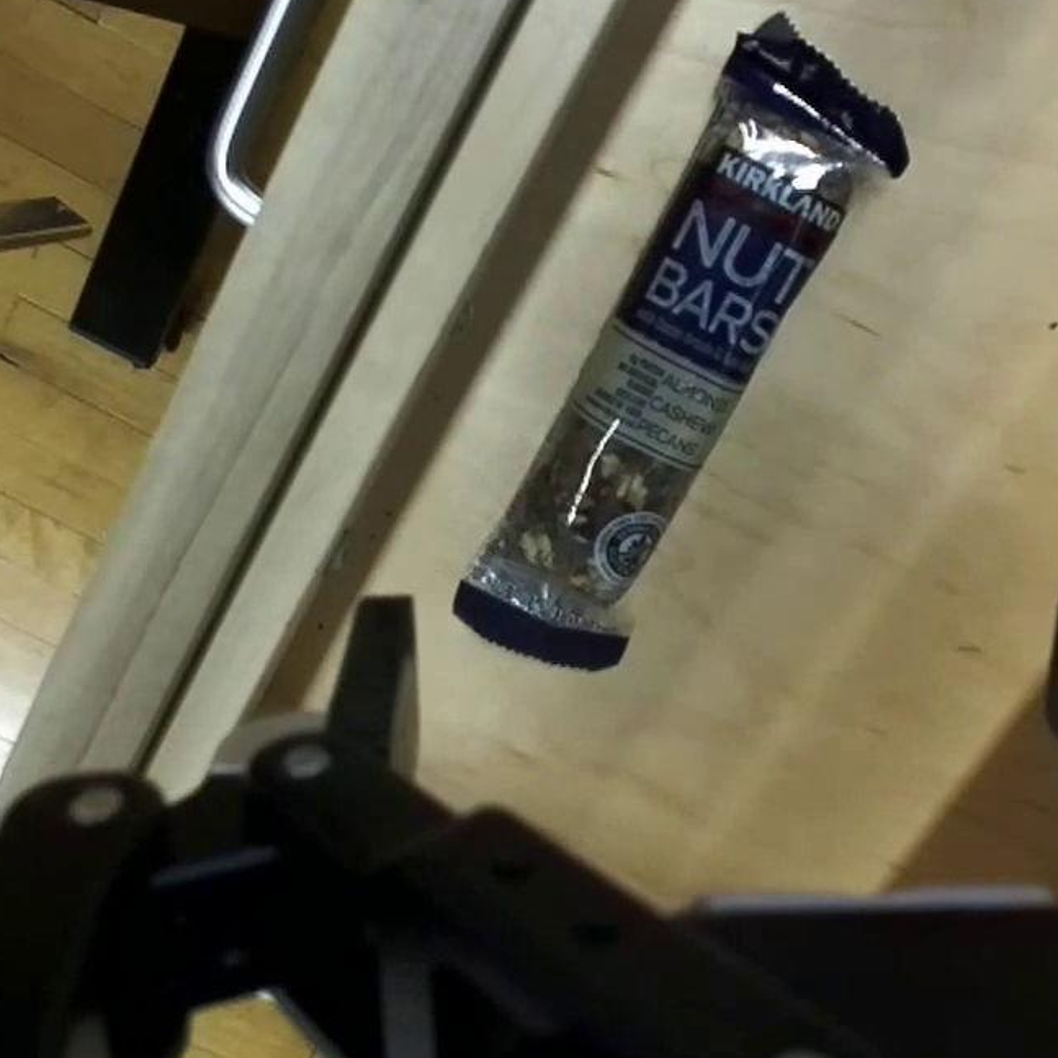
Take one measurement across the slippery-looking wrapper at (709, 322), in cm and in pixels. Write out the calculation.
Actual size: about 15.7 cm
Endpoints: (538, 658), (838, 70)
Size in the image = sqrt((838 - 538)^2 + (658 - 70)^2) = 660 px
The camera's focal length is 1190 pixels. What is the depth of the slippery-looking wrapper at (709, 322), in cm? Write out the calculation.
Depth = focal length * actual size / size in the image = 1190 * 15.7 / 660 = 28.3 cm
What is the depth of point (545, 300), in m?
0.290
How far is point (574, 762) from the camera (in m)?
0.327
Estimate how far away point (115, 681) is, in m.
0.207
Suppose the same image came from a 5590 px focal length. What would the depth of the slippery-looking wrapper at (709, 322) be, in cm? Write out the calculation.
Depth = focal length * actual size / size in the image = 5590 * 15.7 / 660 = 133.0 cm
